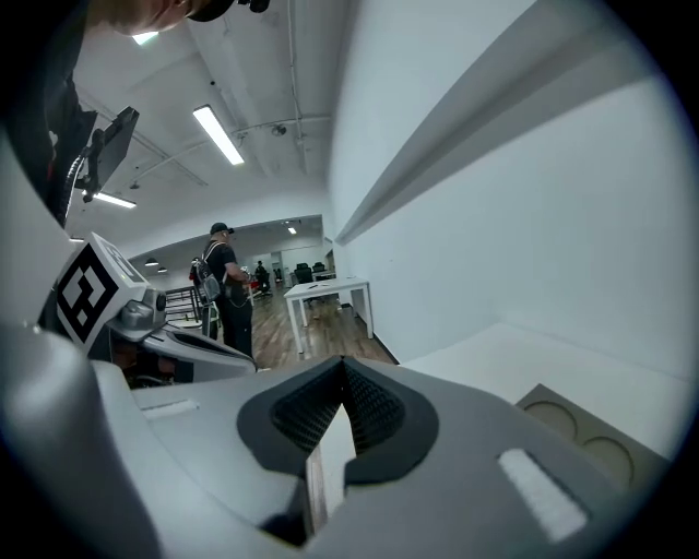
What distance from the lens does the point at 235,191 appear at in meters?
3.343

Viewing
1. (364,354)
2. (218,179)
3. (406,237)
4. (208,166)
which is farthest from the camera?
(218,179)

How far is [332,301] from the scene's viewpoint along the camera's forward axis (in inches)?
173.96

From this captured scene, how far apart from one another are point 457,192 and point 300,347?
225.3cm

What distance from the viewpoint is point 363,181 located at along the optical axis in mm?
1269

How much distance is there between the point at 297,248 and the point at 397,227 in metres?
4.208

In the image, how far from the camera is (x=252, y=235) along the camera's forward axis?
14.745ft

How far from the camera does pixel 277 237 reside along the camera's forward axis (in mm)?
4713

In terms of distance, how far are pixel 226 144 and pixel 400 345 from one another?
3.410 meters

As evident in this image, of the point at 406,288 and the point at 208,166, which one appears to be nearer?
the point at 406,288

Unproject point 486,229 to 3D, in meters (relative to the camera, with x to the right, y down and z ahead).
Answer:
(0.515, -0.170, 0.478)

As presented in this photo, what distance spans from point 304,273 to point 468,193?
15.285ft

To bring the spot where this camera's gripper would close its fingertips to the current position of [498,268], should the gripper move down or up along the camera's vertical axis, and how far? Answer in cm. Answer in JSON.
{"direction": "up", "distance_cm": 8.3}

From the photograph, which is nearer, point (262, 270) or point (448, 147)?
point (448, 147)

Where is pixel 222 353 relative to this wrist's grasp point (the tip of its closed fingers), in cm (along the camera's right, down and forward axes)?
(-11.6, 2.4, 2.8)

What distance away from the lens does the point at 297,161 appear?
3168mm

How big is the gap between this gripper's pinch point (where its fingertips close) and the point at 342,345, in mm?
2193

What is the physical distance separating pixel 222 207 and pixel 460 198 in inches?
183.23

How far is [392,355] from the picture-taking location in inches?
62.80

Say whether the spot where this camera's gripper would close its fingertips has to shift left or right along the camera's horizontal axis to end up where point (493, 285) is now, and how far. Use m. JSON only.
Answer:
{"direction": "right", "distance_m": 0.546}

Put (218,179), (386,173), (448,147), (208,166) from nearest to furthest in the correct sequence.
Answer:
(448,147), (386,173), (208,166), (218,179)

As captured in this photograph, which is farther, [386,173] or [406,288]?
[406,288]

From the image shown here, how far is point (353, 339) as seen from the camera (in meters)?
2.270

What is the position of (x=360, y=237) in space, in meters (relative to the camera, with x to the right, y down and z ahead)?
(0.216, -0.521, 2.151)

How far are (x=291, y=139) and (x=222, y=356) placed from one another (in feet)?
11.622

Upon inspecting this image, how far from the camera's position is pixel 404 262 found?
1.145 m

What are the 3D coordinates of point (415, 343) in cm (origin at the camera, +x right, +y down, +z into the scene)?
(52.0, 49.2, 110.7)
